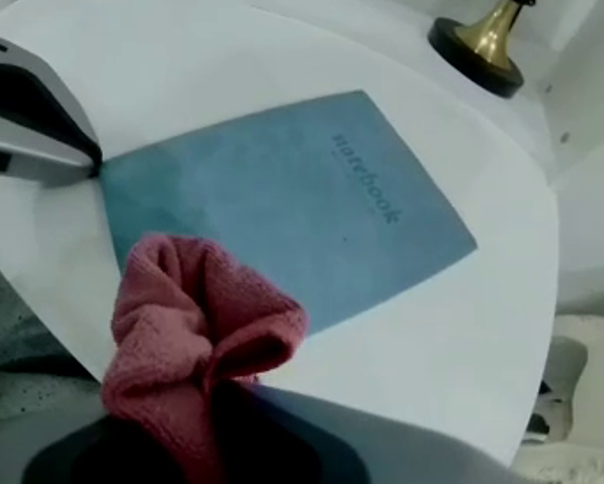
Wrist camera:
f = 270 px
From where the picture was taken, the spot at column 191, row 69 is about 200 millimeters away.
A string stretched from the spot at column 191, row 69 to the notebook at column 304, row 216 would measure 173 millimeters.
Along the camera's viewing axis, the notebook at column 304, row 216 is 156 millimeters out.
